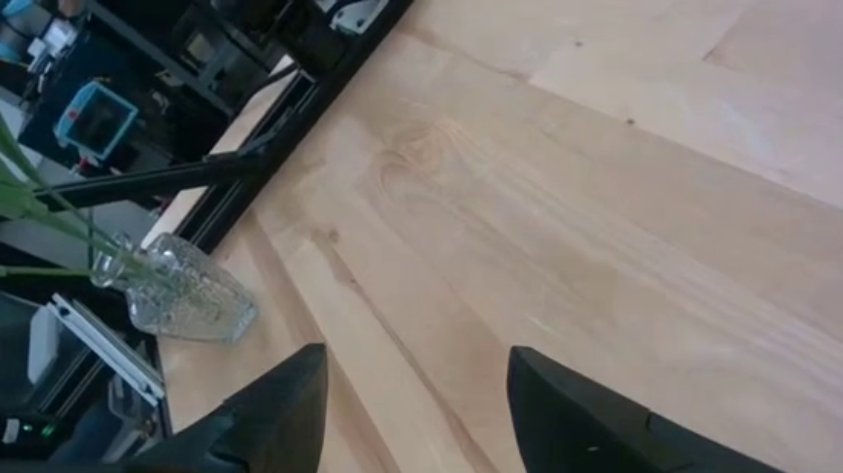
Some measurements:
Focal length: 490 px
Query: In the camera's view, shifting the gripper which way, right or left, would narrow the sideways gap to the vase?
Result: left
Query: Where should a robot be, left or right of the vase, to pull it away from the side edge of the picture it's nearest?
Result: right
